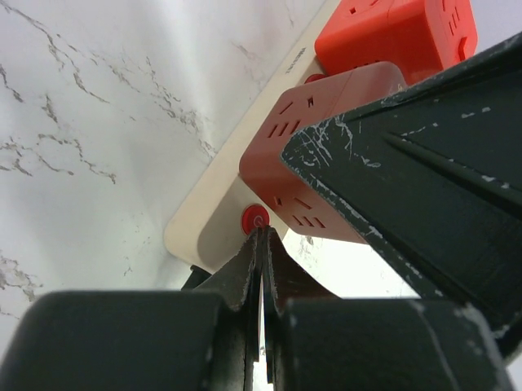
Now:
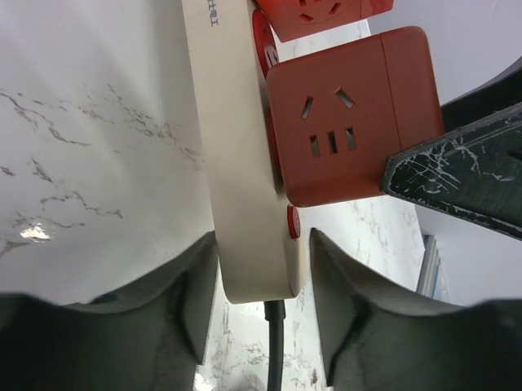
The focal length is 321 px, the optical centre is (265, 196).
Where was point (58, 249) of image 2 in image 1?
[36, 187]
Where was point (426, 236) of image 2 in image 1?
hidden
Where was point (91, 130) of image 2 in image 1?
[114, 90]
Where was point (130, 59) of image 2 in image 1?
[176, 42]
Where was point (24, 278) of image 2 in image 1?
out of view
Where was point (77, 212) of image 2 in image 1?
[70, 159]
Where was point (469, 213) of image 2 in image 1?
moved
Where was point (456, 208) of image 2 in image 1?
moved
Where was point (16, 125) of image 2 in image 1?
[44, 60]
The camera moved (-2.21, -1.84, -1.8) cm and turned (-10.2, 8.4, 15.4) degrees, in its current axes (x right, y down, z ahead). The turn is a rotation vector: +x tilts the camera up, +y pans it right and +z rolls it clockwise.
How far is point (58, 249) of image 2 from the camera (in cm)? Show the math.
Match in image 1: (36, 187)
Lens distortion: small
Corrected for the turn = (36, 187) rotated by (10.2, -8.4, -15.4) degrees = (-46, 202)
Shift in x = -46 - 58 = -104 px
Pixels from centre = -46 - 265 = -311 px
Depth = (focal length · move right - pixels from centre · move ahead) / shift = (321 · (-2.21) - (-311) · (-1.8)) / (-104) = (-709.41 - 559.8) / (-104) = -1269.21 / (-104) = 12.2 cm
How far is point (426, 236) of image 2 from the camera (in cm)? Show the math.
Match in image 1: hidden, so can't triangulate
Depth by eye ≈ 66.6 cm
